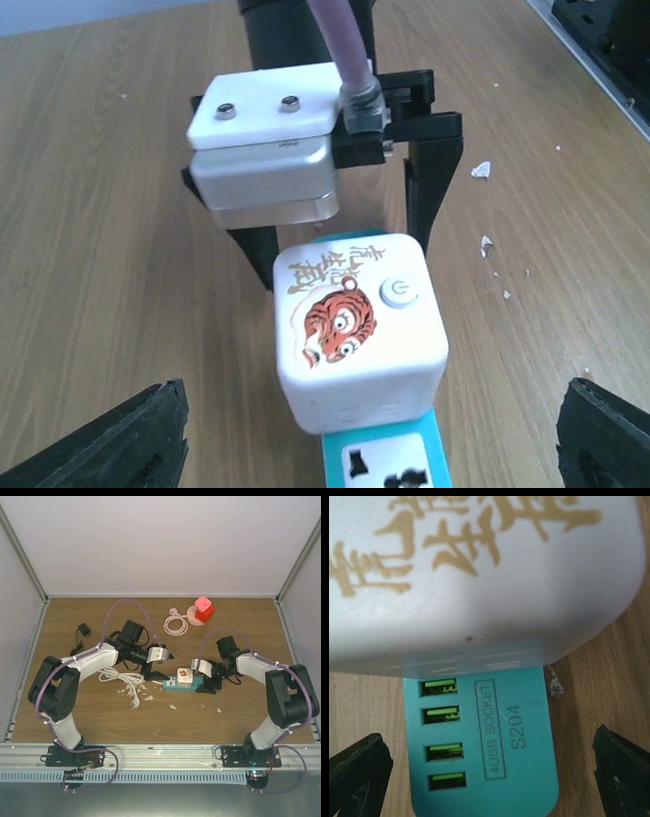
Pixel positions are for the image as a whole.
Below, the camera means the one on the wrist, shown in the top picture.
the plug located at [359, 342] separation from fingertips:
5 centimetres
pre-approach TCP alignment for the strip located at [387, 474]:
right 1 centimetre, down 8 centimetres
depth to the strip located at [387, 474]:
18 centimetres
